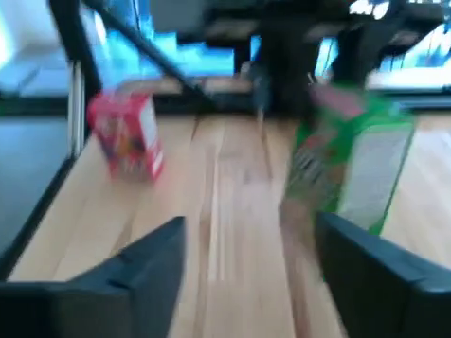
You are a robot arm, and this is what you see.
Distance from the claw tips to the green cereal box at (363, 118) is estimated at 6 in.
Distance from the claw tips to the red box at (120, 110) is estimated at 13 in.
